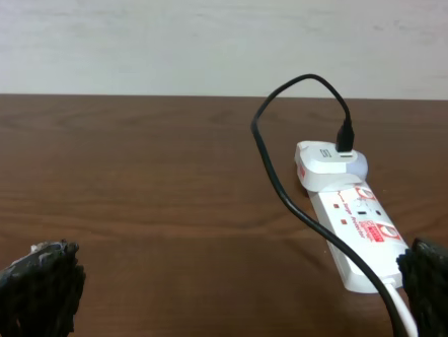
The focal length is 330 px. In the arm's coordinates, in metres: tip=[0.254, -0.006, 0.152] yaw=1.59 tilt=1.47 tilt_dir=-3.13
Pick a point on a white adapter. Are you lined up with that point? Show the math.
White adapter: pixel (332, 171)
Spot straight below the gripper: below the picture
Offset right in the picture ~ 0.100 m
Offset up in the picture ~ 0.214 m
Picture right, in the arm's axes = (cos(yaw), sin(yaw)) = (cos(1.59), sin(1.59)) = (-0.019, 1.000)
Picture up, in the arm's axes = (-sin(yaw), cos(yaw)) = (-1.000, -0.019)
Move = offset right * picture right + offset up * picture up = 0.100 * (-0.019, 1.000) + 0.214 * (-1.000, -0.019) = (-0.216, 0.096) m
New position = tip + move = (0.254, -0.006) + (-0.216, 0.096) = (0.038, 0.090) m
Distance to move = sqrt((-0.216)**2 + 0.096**2) = 0.236 m
Lined up (within 0.02 m)? 0.236 >= 0.02, so no
